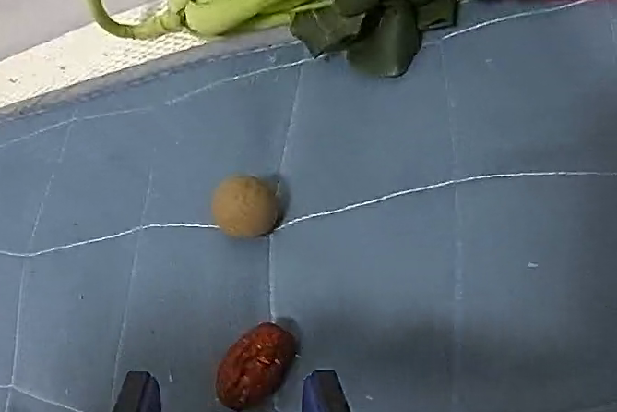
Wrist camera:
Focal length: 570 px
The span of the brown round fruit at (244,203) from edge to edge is 2.4 cm.
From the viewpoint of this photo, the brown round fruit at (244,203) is 19.6 cm away.
